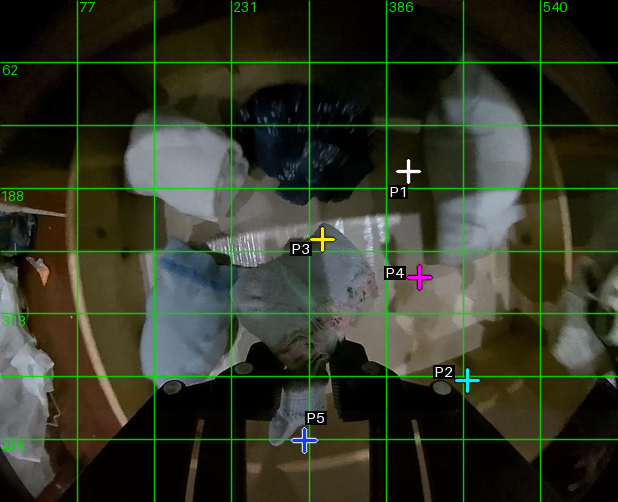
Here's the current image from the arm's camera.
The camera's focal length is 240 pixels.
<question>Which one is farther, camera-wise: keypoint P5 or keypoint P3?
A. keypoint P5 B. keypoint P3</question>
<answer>A</answer>
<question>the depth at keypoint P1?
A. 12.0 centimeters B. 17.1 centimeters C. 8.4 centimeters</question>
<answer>B</answer>
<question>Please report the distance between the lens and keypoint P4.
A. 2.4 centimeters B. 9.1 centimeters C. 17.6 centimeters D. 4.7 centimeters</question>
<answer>C</answer>
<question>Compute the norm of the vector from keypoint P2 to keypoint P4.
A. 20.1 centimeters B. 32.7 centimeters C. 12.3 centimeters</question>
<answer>C</answer>
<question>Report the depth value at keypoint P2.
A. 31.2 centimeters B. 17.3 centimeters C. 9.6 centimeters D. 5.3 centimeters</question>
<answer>B</answer>
